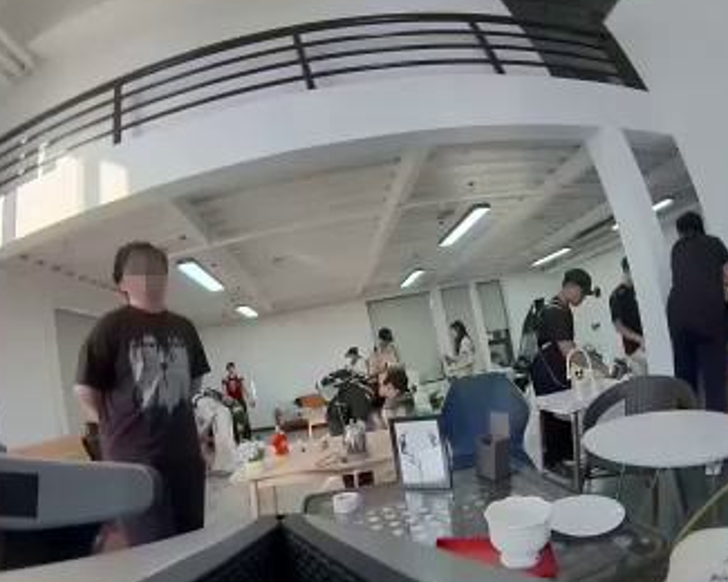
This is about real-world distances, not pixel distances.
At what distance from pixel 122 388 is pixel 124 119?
240.0 cm

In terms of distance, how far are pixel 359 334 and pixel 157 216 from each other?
3.241 m

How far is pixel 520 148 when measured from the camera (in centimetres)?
313.2

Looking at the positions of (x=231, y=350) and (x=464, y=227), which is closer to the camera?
(x=464, y=227)

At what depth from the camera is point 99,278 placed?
135.12 inches

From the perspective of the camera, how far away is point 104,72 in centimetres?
228.0

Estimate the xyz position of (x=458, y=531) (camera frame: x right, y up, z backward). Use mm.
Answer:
(209, -465, -575)

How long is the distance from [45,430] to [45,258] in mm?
1832

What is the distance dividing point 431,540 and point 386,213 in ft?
11.377

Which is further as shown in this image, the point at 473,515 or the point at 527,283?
the point at 527,283

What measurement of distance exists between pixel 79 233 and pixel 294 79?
2308 mm

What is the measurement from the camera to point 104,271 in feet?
10.885

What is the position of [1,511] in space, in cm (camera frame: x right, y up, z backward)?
(-14.7, -8.6, -7.0)

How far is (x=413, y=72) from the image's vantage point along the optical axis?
2.498m

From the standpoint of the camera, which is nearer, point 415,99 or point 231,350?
point 415,99

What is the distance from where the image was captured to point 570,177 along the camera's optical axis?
3.412m

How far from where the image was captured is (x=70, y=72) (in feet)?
7.451

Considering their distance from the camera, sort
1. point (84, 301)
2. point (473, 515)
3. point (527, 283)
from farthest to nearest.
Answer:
point (527, 283) > point (84, 301) > point (473, 515)

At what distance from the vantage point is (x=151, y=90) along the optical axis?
228.9 cm

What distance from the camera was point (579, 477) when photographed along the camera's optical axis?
1908 millimetres

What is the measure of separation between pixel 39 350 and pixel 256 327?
298.2 centimetres

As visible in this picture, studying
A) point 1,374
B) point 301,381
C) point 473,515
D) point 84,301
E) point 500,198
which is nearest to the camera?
point 473,515

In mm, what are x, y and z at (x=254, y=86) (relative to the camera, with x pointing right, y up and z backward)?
(-754, 1576, -2349)
